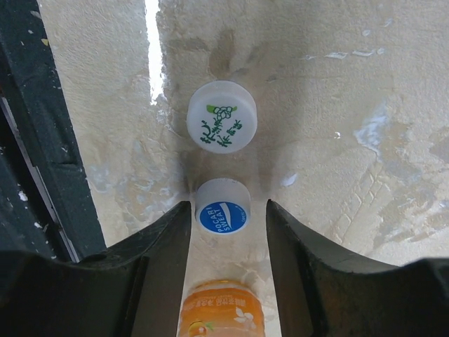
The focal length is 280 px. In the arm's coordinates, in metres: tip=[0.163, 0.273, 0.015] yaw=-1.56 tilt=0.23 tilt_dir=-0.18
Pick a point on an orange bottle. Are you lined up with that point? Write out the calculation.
Orange bottle: pixel (220, 308)
Where the gripper would land: (227, 205)
Gap right in the picture ≈ -0.006 m
Gap up in the picture ≈ -0.085 m
Picture right, in the arm's axes = (cos(yaw), sin(yaw)) = (cos(-1.56), sin(-1.56)) = (0.011, -1.000)
Picture up, in the arm's axes = (-sin(yaw), cos(yaw)) = (1.000, 0.011)
Move = gap right × picture right + gap up × picture up = -0.006 × (0.011, -1.000) + (-0.085) × (1.000, 0.011) = (-0.085, 0.005) m
New position = tip + move = (0.163, 0.273) + (-0.085, 0.005) = (0.078, 0.278) m
Length of the move = √((-0.085)² + 0.005²) = 0.085 m
Lined up (within 0.02 m)? 0.085 ≥ 0.02, so no
